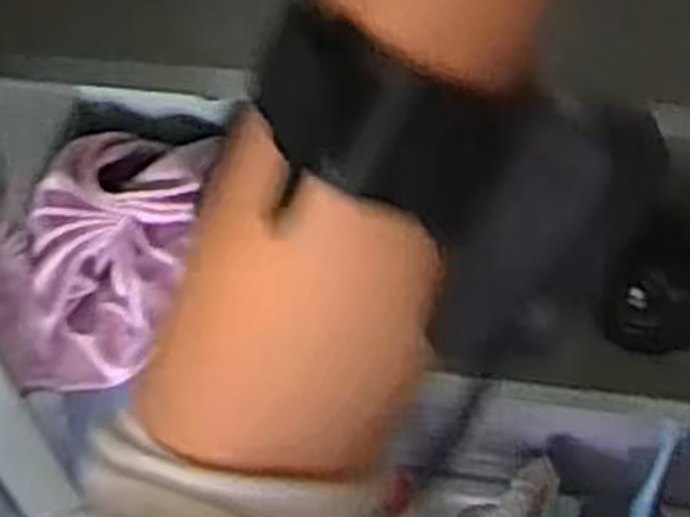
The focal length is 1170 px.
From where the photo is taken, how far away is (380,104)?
26.3cm

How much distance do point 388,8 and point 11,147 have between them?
411 mm

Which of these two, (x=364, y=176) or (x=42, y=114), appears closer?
(x=364, y=176)

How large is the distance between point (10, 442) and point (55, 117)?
319mm

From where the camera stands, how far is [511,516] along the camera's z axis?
0.80 m

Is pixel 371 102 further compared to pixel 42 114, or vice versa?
pixel 42 114

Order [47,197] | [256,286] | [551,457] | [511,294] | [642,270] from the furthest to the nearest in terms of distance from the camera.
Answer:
[551,457]
[47,197]
[642,270]
[256,286]
[511,294]

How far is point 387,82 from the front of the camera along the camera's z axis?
0.26 meters

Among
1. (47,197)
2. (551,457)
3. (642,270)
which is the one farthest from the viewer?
(551,457)

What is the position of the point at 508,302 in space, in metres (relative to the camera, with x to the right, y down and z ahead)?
(0.037, 0.010, 0.262)

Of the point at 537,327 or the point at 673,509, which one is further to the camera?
the point at 673,509

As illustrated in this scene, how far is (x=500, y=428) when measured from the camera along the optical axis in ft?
2.78

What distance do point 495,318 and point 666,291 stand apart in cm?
31.6

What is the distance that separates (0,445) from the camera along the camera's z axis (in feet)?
1.15

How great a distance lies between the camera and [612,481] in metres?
0.83

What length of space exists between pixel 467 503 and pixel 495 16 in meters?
0.63

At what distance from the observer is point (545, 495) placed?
0.83m

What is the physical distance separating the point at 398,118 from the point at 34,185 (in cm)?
38.6

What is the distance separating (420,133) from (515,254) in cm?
3.5

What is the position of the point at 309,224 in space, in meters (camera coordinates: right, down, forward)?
(-0.009, -0.008, 0.286)

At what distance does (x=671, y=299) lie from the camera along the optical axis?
55.8 centimetres

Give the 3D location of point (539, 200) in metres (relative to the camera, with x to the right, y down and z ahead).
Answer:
(0.041, -0.012, 0.247)

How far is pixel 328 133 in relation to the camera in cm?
26.7
